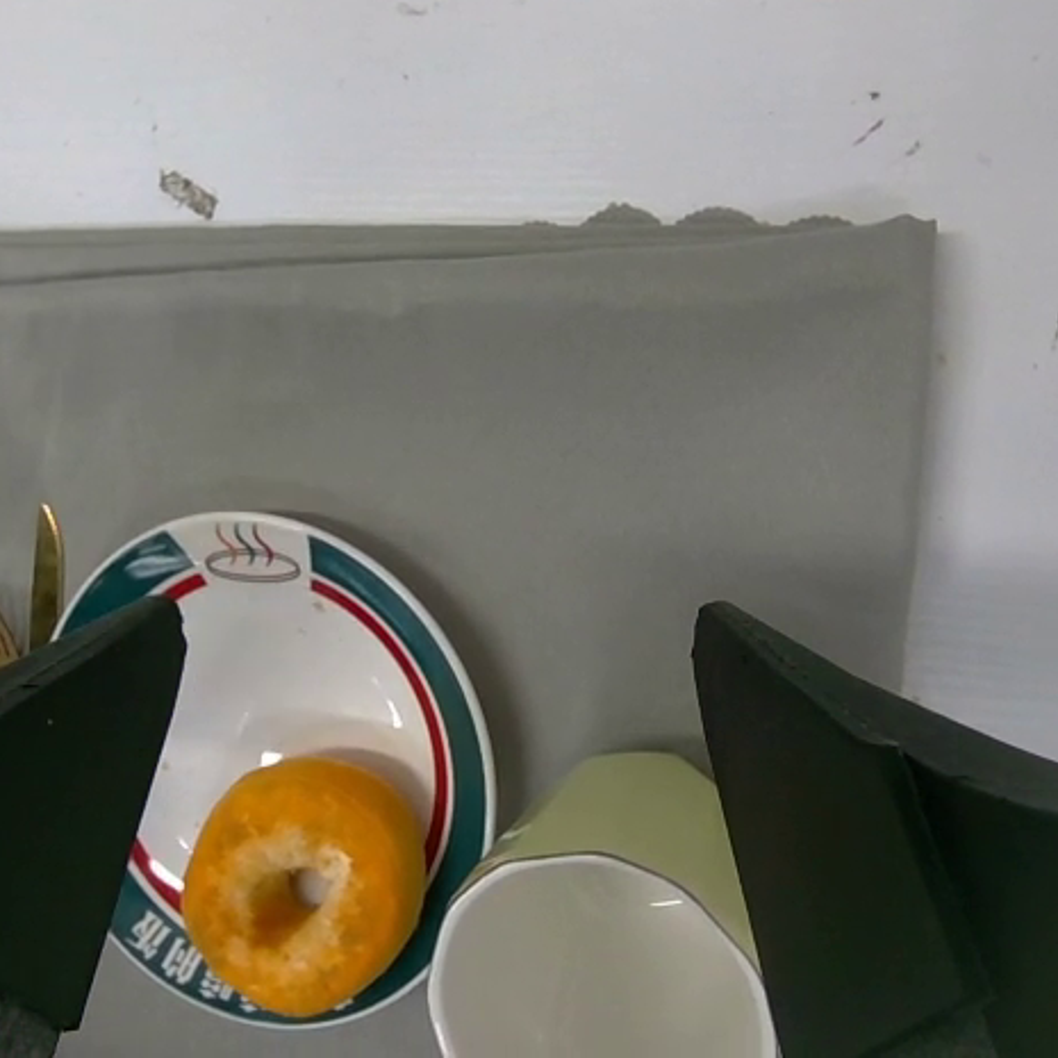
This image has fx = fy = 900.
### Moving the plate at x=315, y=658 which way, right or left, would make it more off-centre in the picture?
left

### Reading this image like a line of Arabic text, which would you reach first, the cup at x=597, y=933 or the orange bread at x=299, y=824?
the cup

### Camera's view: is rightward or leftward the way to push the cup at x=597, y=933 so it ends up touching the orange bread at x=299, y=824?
leftward

